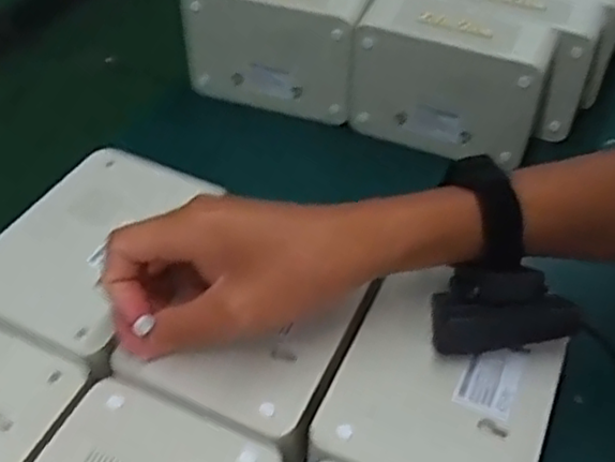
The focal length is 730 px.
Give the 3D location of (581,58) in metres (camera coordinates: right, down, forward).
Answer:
(0.203, -0.128, 0.531)

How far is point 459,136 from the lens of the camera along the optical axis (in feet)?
1.798

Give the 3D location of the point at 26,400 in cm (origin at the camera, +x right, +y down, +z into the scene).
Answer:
(-13.5, 8.1, 36.0)

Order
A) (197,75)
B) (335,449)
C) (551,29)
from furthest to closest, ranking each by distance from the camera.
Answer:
1. (197,75)
2. (551,29)
3. (335,449)

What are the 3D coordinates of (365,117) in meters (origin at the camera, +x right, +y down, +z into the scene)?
(0.046, -0.090, 0.571)

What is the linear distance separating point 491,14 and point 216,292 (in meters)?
0.306

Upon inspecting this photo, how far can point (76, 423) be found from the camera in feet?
1.162

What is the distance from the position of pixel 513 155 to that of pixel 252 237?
0.272 meters

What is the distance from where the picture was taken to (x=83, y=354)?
1.246 feet

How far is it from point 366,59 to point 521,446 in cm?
30.1

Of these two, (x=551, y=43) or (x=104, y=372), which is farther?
(x=551, y=43)

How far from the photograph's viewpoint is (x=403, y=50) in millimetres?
517

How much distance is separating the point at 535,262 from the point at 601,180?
5.5 centimetres

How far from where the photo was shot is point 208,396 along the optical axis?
0.364m

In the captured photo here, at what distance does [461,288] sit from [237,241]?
4.58 inches

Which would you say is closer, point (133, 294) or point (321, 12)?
point (133, 294)

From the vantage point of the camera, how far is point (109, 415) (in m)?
0.356

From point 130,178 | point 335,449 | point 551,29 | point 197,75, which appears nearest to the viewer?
point 335,449

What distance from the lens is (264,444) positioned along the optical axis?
1.139 feet

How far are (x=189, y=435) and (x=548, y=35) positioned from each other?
0.362 m

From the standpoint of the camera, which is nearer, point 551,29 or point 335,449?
point 335,449

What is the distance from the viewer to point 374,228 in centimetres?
35.0

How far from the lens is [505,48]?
49.5 cm
